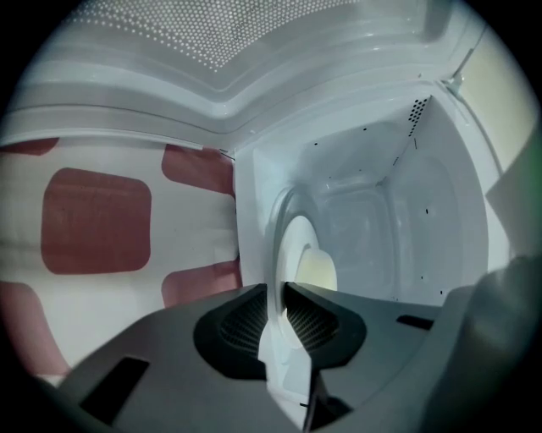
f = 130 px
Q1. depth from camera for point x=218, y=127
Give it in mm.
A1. I'd estimate 87 millimetres.

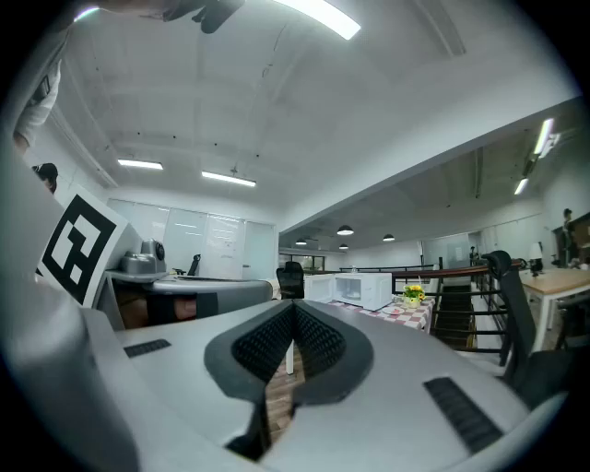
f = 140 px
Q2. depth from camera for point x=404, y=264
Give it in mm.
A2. I'd estimate 4896 millimetres.

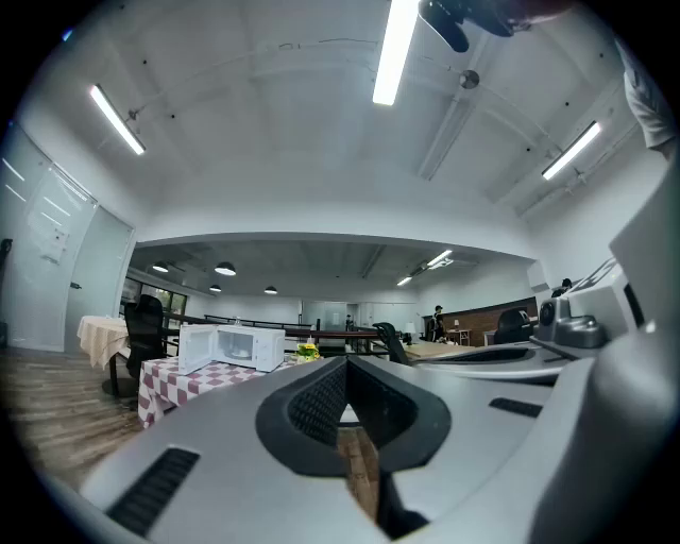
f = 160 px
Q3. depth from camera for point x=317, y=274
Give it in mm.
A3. I'd estimate 5992 millimetres.

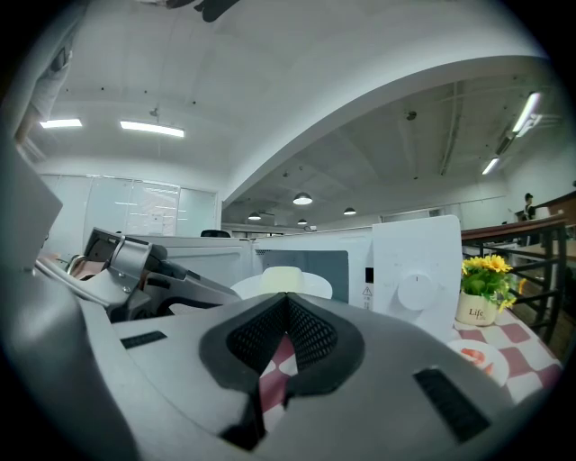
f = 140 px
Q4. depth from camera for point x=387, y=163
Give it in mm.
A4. I'd estimate 3023 millimetres.

